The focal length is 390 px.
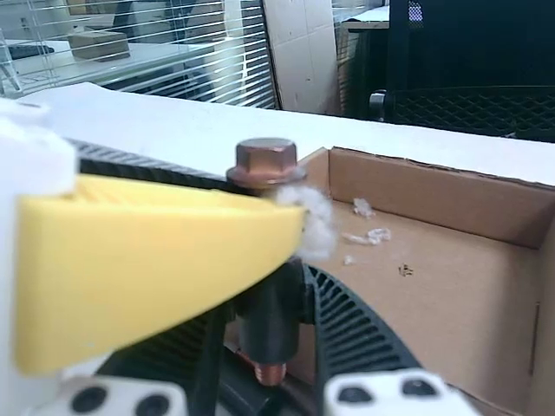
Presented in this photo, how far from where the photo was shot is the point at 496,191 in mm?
270

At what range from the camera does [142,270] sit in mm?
69

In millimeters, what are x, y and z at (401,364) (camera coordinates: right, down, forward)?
(27, 35, 88)

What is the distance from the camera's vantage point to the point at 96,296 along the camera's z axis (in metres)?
0.064

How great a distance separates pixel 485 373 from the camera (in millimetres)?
196

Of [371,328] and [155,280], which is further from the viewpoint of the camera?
[371,328]

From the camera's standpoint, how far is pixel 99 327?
65 millimetres

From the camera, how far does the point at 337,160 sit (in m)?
0.325

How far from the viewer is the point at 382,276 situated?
0.837ft

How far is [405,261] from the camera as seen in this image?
26.7cm

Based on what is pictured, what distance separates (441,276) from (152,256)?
22.6 centimetres

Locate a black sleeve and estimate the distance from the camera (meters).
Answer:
(273, 316), 0.118 meters

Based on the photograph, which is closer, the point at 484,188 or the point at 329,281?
the point at 329,281

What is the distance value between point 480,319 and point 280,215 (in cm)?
18.1

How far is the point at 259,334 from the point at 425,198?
21.8cm

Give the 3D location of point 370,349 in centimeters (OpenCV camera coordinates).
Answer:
(2.1, 3.3, 9.1)
